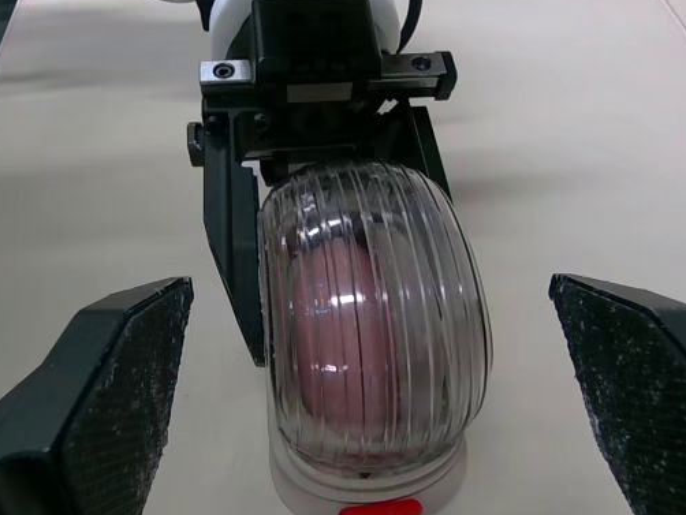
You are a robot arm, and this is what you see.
Query: What depth would a depth sensor at the camera report for the pink soap bar @ 339,351? (Unit: meters) A rough figure will do.
Result: approximately 0.11 meters
Query: Camera-to-point at 387,429 range? (Unit: meters) A rough figure will do.
Result: approximately 0.11 meters
Query: Which of the point at 380,191 or the point at 362,45 is the shorter distance from the camera?
Result: the point at 380,191
Query: Please report the distance between the lens and the point at 273,365. (Unit: meters) A rough figure will do.
Result: approximately 0.12 meters
